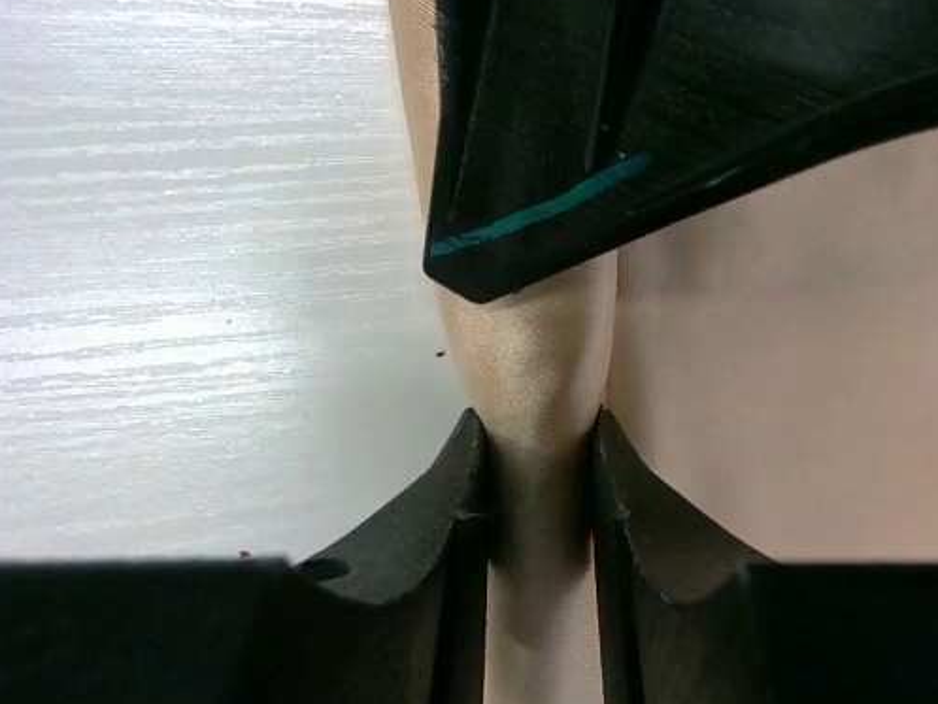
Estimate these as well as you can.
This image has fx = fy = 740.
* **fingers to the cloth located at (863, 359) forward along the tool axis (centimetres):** 2.3
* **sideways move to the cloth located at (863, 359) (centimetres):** right 7.3
